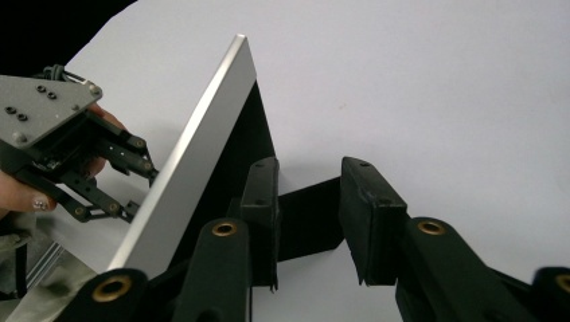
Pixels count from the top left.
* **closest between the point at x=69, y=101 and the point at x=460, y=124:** point at x=69, y=101
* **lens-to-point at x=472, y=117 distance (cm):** 26
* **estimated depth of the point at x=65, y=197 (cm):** 22
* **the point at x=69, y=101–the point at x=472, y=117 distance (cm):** 32
